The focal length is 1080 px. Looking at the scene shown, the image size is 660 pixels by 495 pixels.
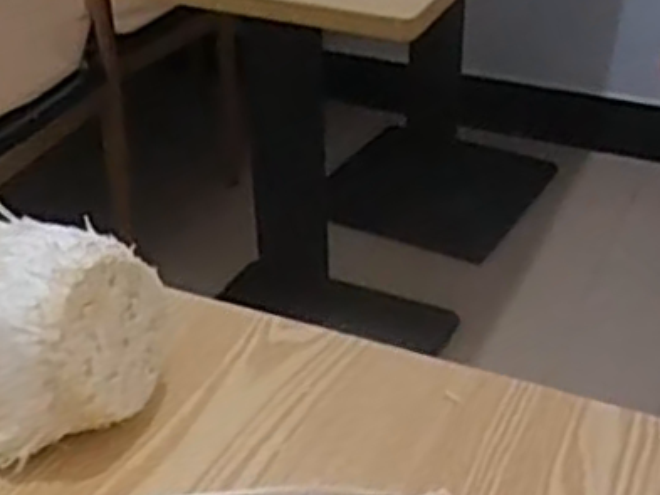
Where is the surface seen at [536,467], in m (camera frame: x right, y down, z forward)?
(0.093, 0.099, 0.490)

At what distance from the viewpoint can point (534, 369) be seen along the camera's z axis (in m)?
2.03

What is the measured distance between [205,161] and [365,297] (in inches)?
25.86

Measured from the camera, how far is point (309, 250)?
1.70 metres

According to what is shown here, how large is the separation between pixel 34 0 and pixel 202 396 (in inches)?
49.31

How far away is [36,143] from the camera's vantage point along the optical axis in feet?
5.69

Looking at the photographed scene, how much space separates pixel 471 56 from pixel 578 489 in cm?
229.8

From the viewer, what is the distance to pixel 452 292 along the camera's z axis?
2.08 metres

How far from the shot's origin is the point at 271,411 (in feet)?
1.74

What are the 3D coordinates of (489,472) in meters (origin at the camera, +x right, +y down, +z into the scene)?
(0.071, 0.101, 0.487)

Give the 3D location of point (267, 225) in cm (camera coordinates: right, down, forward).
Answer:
(-9.7, -3.5, 169.7)

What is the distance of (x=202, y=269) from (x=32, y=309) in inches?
73.04

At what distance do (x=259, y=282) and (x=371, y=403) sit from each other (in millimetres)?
1211

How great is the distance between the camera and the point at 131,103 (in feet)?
7.29

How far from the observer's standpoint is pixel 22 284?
1.553 ft

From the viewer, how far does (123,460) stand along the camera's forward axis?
1.667 feet

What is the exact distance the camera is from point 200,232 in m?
2.30

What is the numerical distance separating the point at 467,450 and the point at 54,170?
165.1 cm
